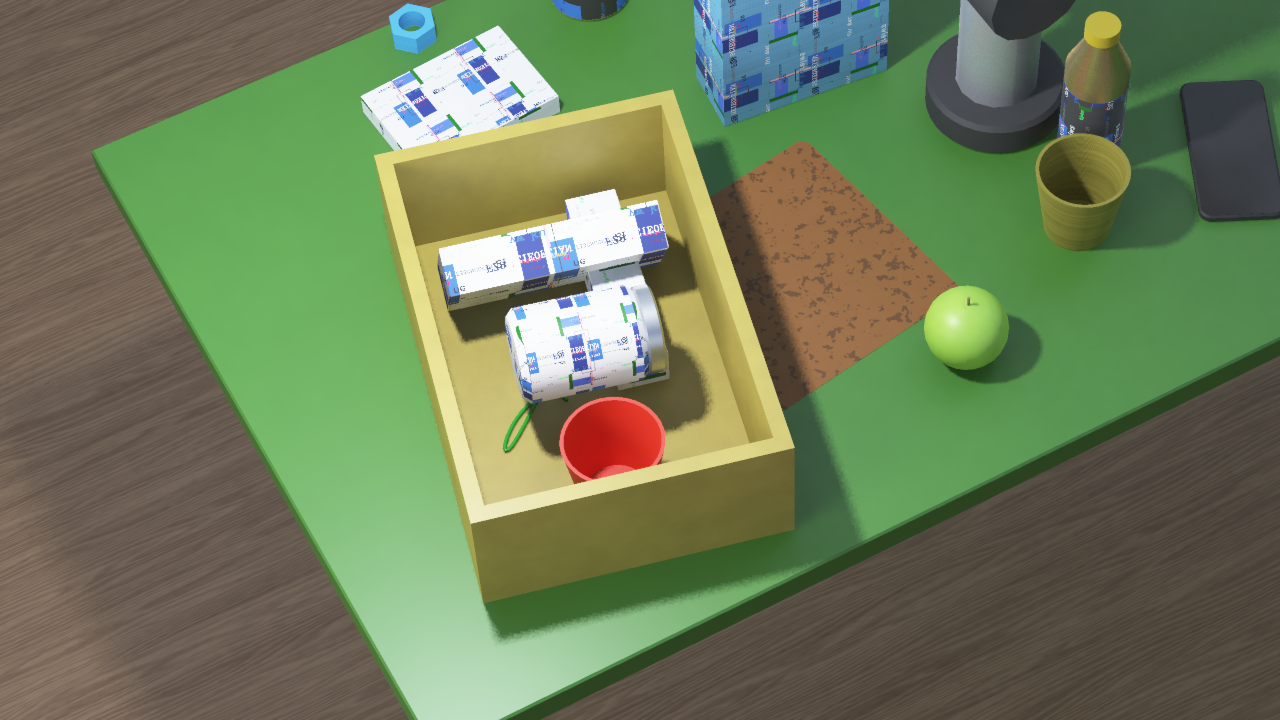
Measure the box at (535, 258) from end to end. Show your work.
Real size ≈ 19.2 cm
Endpoints: (441, 280), (664, 230)
Size in pixels = √((664 - 441)² + (280 - 230)²) = 229 px
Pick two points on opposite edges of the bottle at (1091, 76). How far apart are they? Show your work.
Real size ≈ 5.5 cm
Endpoints: (1064, 73), (1129, 82)
Size in pixels = √((1129 - 1064)² + (82 - 73)²) = 66 px
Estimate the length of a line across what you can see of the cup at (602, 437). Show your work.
Real size ≈ 8.4 cm
Endpoints: (560, 447), (661, 424)
Size in pixels = √((661 - 560)² + (447 - 424)²) = 104 px
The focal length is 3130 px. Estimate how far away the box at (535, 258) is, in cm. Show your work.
Depth = focal length × real size / size in pixels = 3130 × 19.2 / 229 = 262.4 cm
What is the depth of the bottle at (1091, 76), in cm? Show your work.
Depth = focal length × real size / size in pixels = 3130 × 5.5 / 66 = 260.8 cm
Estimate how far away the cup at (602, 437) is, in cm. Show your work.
Depth = focal length × real size / size in pixels = 3130 × 8.4 / 104 = 252.8 cm
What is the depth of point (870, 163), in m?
2.76
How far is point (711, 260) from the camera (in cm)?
257.1
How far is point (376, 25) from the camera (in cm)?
397.6
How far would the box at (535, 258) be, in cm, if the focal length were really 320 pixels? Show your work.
Depth = focal length × real size / size in pixels = 320 × 19.2 / 229 = 26.8 cm
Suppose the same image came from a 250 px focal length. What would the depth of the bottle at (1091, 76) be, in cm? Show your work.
Depth = focal length × real size / size in pixels = 250 × 5.5 / 66 = 20.8 cm
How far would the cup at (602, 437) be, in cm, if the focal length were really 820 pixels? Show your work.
Depth = focal length × real size / size in pixels = 820 × 8.4 / 104 = 66.2 cm
